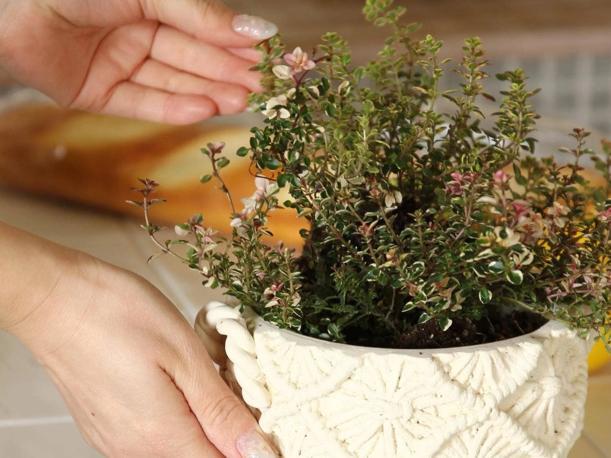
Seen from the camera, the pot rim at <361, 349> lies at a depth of 56.3 cm.
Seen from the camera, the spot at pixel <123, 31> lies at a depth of 81.5 cm.
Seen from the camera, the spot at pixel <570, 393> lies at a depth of 60.9 cm.
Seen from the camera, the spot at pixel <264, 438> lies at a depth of 60.1 cm.
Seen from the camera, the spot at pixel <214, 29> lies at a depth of 75.8 cm.
